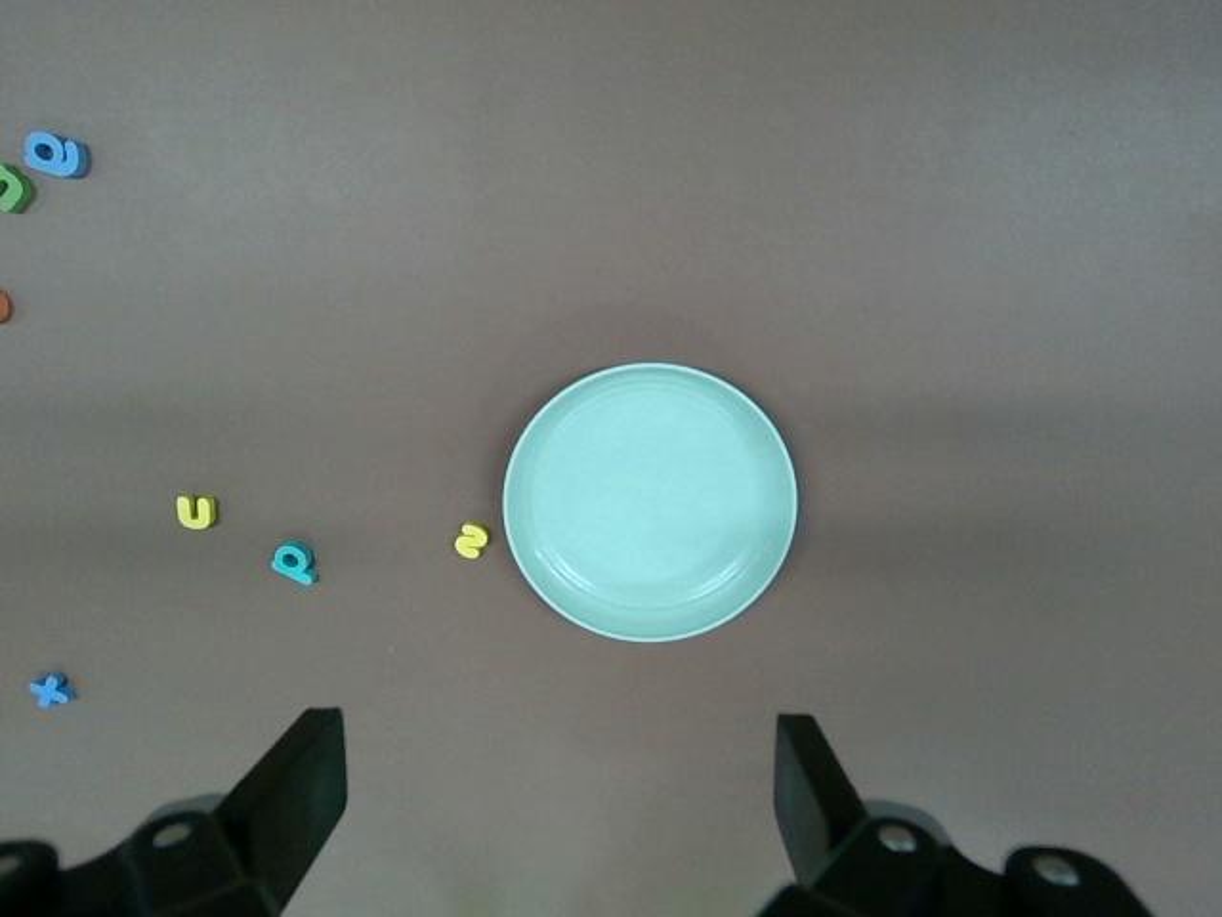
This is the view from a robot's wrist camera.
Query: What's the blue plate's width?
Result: Somewhere near 19.8 centimetres.
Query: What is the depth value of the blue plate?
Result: Somewhere near 51.7 centimetres.
